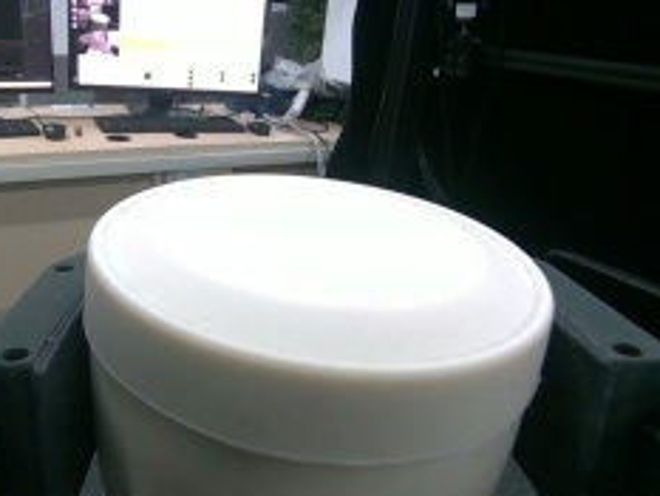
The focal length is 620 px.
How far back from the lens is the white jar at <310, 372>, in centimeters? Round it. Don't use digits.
six centimetres

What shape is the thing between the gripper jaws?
It's a round cylinder with a flat, slightly recessed top.

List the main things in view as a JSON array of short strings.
["white lidded container", "dark gripper jaws", "desk", "monitors", "keyboards", "computer mouse", "cables"]

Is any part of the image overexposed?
Yes, the top of the white container and the lit monitor are washed out.

